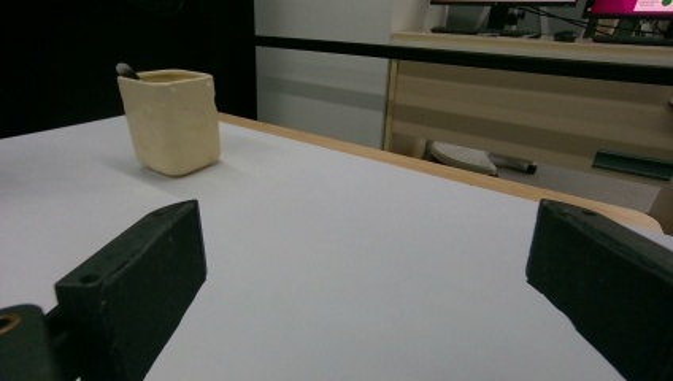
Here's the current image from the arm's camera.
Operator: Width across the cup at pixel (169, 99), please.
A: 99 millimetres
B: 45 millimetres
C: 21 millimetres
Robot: A
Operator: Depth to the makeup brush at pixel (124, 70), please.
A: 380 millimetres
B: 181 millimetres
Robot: A
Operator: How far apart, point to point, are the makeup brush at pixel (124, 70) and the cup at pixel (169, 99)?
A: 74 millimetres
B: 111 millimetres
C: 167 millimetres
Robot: A
